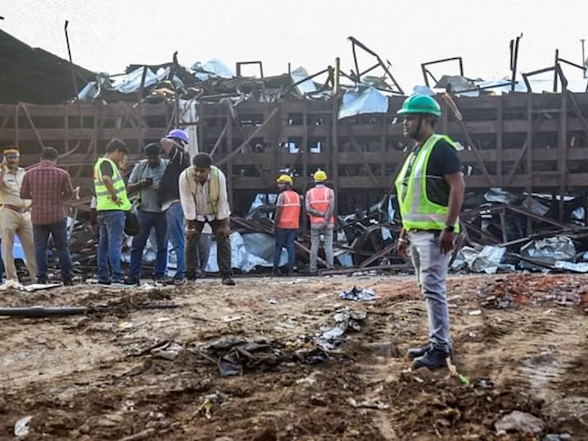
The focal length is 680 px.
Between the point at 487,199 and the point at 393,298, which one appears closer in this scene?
the point at 393,298

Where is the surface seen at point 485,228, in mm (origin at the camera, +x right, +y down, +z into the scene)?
(3562, 154, 12526)

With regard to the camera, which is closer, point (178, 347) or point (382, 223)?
point (178, 347)

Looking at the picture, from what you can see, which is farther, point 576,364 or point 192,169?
point 192,169

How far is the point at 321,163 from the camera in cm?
1328

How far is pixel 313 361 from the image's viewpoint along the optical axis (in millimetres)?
4245

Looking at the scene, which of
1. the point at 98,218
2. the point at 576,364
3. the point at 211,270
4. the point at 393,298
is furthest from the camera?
the point at 211,270

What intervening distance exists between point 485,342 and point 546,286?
2.60 metres

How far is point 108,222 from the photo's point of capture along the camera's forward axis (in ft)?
27.1

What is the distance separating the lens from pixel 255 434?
302 centimetres

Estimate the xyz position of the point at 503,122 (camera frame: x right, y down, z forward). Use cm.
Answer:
(392, -183, 1258)

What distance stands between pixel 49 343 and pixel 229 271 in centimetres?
327

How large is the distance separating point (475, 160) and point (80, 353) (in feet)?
31.5

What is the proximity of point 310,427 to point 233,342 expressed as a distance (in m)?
1.45

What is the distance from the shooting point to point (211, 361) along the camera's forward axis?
4.25 metres

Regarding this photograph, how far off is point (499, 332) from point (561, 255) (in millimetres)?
7168

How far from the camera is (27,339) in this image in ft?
16.2

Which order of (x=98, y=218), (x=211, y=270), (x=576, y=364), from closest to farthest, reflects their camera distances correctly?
(x=576, y=364) < (x=98, y=218) < (x=211, y=270)

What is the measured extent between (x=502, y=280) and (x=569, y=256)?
4645 millimetres

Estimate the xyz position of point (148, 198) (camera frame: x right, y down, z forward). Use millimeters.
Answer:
(-1775, -273, 8290)

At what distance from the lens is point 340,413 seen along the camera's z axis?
3.31 metres

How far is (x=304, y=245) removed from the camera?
41.4 ft

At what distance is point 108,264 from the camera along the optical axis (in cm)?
889
